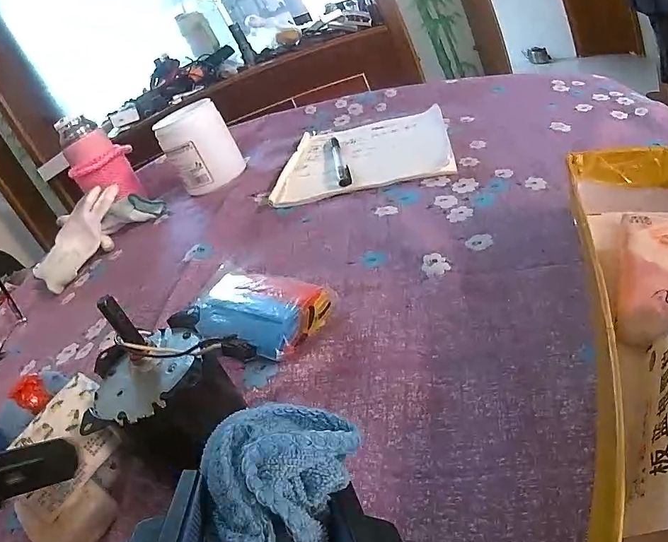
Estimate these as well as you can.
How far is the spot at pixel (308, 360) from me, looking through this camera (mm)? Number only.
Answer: 218
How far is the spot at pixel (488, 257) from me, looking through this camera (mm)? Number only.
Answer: 245
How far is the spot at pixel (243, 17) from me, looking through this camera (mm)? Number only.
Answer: 1126
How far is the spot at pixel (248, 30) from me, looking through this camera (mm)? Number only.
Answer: 1137
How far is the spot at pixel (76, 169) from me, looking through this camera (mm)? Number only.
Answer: 520
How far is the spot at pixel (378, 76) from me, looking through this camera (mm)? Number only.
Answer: 1098
